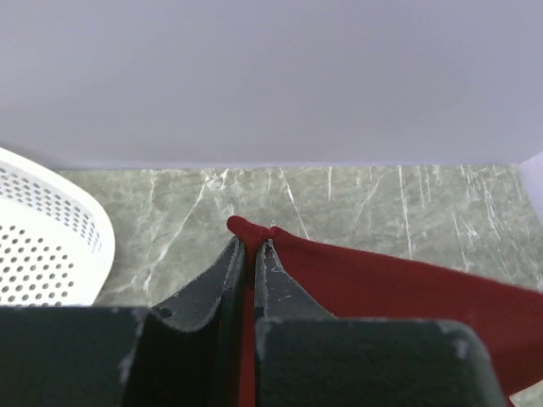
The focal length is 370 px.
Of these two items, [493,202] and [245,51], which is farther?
[493,202]

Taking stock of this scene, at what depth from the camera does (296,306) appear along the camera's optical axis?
81 mm

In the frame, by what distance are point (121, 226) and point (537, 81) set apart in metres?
0.599

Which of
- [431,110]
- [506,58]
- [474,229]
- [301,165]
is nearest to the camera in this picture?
[506,58]

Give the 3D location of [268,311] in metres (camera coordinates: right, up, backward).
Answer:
(-0.001, -0.022, -0.077)

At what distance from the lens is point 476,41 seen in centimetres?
41.3

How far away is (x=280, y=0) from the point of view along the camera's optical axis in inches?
12.28

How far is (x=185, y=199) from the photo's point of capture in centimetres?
49.7

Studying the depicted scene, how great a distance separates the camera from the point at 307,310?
78 mm

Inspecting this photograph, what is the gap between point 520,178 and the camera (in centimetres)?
80.1

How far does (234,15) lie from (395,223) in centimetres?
42.9

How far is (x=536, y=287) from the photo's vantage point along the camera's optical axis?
0.681 m

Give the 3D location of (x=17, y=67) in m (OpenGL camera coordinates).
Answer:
(-0.222, 0.119, -0.318)

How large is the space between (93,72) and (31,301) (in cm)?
24.5

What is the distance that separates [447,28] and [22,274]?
0.519 meters

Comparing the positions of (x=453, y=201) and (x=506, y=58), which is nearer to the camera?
(x=506, y=58)

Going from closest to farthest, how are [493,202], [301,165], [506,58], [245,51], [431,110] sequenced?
[245,51]
[506,58]
[431,110]
[301,165]
[493,202]

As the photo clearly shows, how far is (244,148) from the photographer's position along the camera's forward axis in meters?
0.521

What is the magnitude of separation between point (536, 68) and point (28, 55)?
1.936ft

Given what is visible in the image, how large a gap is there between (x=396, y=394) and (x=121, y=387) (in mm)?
22

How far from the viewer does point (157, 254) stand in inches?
17.89

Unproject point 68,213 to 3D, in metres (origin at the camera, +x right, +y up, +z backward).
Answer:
(-0.217, -0.011, -0.390)

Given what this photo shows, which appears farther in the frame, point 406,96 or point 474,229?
point 474,229
